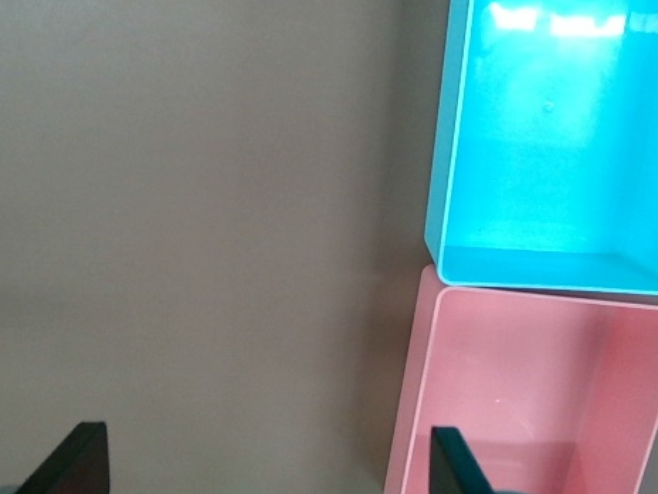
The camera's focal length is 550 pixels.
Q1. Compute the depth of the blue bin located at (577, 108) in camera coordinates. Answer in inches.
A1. roughly 22.3 in

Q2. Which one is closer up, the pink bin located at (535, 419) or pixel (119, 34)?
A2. pixel (119, 34)

